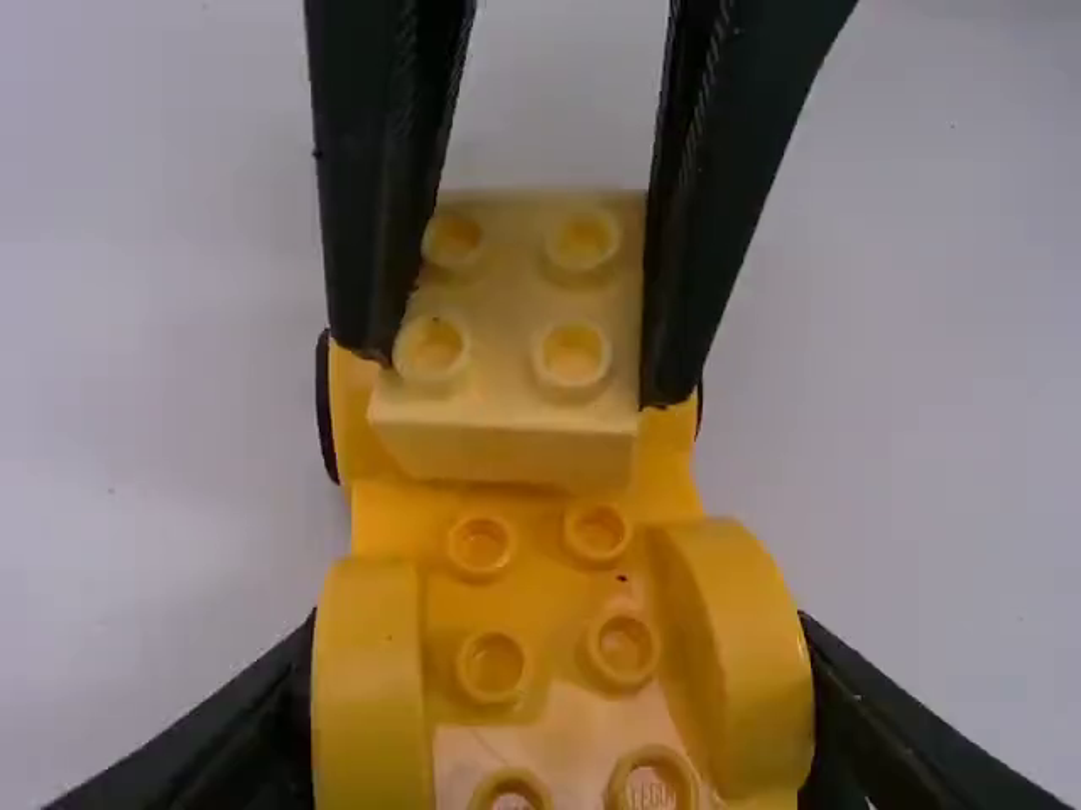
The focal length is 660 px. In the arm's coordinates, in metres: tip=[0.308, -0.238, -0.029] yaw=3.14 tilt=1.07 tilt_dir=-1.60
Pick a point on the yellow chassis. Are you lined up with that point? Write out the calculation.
Yellow chassis: pixel (473, 593)
Going straight down, the gripper lands at: (558, 650)
Offset right in the picture ≈ -0.012 m
Offset up in the picture ≈ 0.003 m
Picture right, in the arm's axes = (cos(yaw), sin(yaw)) = (cos(3.14), sin(3.14)) = (-1.000, 0.002)
Picture up, in the arm's axes = (-sin(yaw), cos(yaw)) = (-0.002, -1.000)
Move = offset right × picture right + offset up × picture up = -0.012 × (-1.000, 0.002) + 0.003 × (-0.002, -1.000) = (0.012, -0.003) m
New position = tip + move = (0.308, -0.238) + (0.012, -0.003) = (0.320, -0.241) m
Distance to move = √(0.012² + (-0.003)²) = 0.012 m
Lined up (within 0.02 m)? 0.012 < 0.02, so yes
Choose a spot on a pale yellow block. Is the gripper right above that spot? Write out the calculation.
Pale yellow block: pixel (504, 287)
Going straight down, the gripper lands at: (558, 650)
Offset right in the picture ≈ -0.008 m
Offset up in the picture ≈ 0.034 m
Picture right, in the arm's axes = (cos(yaw), sin(yaw)) = (cos(3.14), sin(3.14)) = (-1.000, 0.002)
Picture up, in the arm's axes = (-sin(yaw), cos(yaw)) = (-0.002, -1.000)
Move = offset right × picture right + offset up × picture up = -0.008 × (-1.000, 0.002) + 0.034 × (-0.002, -1.000) = (0.008, -0.034) m
New position = tip + move = (0.308, -0.238) + (0.008, -0.034) = (0.316, -0.272) m
Distance to move = √(0.008² + (-0.034)²) = 0.035 m
Lined up (within 0.02 m)? 0.035 ≥ 0.02, so no
